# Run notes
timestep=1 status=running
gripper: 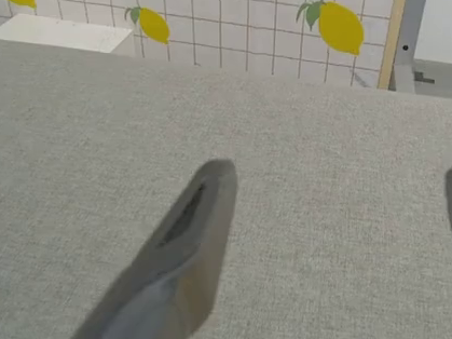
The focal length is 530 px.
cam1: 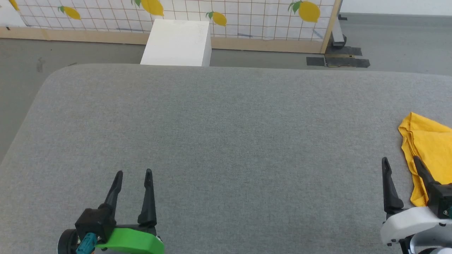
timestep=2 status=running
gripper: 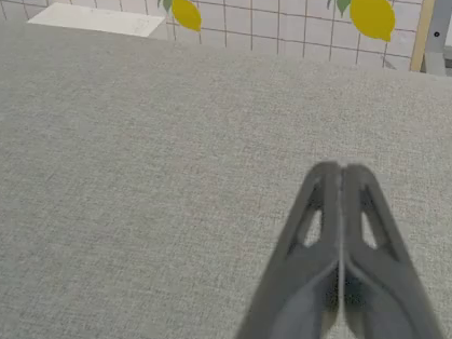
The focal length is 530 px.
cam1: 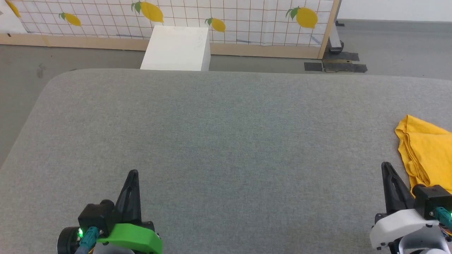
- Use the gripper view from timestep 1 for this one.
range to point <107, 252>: 28.1 cm
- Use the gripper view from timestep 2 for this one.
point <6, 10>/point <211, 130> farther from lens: point <6, 10>
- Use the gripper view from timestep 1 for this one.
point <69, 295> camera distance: 26.3 cm
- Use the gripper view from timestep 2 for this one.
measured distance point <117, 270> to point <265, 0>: 73.8 cm
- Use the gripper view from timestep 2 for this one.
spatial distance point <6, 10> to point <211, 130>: 89.1 cm
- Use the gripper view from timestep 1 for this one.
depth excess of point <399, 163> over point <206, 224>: 24.8 cm
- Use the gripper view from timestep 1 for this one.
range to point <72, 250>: 28.2 cm
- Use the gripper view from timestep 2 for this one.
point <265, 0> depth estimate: 90.8 cm
